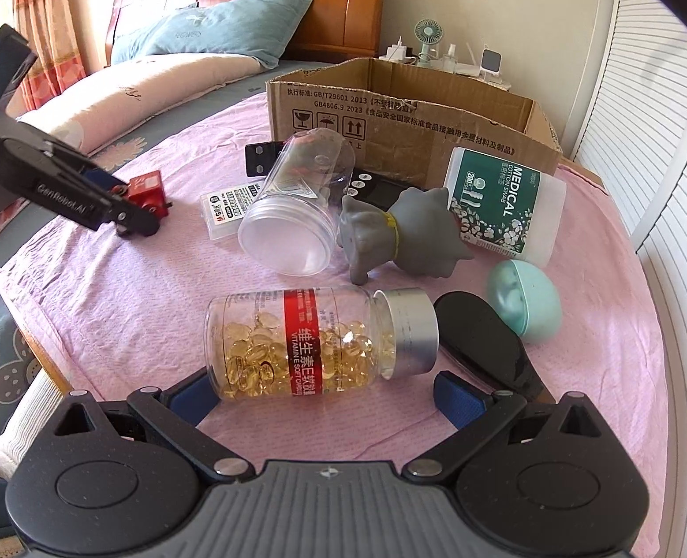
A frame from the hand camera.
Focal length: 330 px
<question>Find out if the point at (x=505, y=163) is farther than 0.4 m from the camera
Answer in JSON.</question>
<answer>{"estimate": false}</answer>
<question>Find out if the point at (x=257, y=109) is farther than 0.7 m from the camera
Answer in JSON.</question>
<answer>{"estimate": false}</answer>
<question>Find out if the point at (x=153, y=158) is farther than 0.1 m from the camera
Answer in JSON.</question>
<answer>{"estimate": true}</answer>
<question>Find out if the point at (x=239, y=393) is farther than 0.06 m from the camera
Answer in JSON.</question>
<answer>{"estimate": true}</answer>
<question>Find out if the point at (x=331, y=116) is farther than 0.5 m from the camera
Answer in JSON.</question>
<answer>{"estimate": false}</answer>
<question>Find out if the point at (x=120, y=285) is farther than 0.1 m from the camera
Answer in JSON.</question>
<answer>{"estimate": true}</answer>
